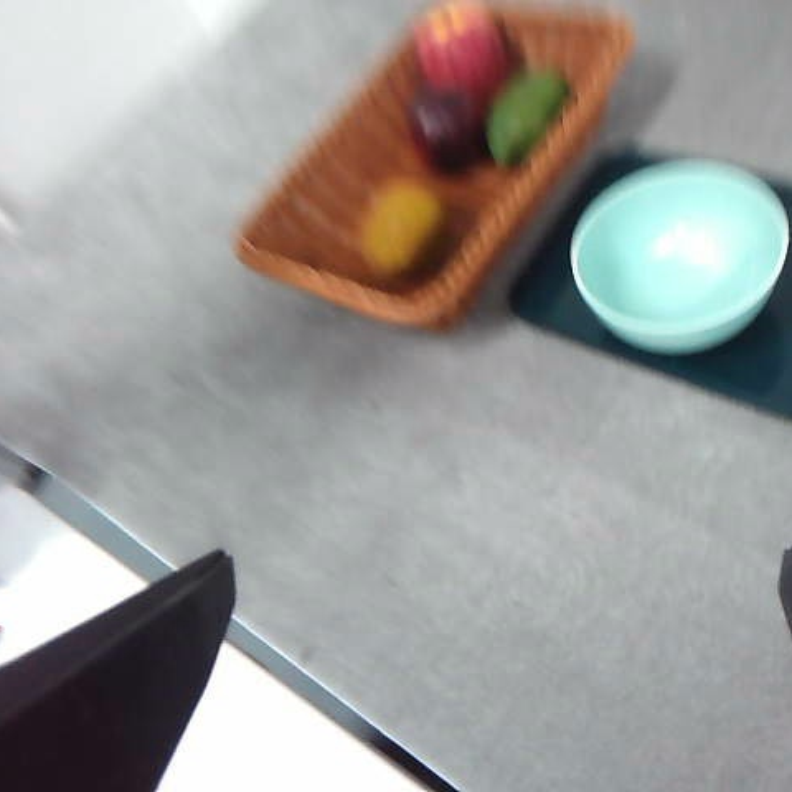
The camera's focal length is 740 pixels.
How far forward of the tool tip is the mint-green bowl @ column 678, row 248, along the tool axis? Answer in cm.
36.7 cm or so.
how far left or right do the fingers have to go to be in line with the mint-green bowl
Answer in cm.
About 10.9 cm to the right.
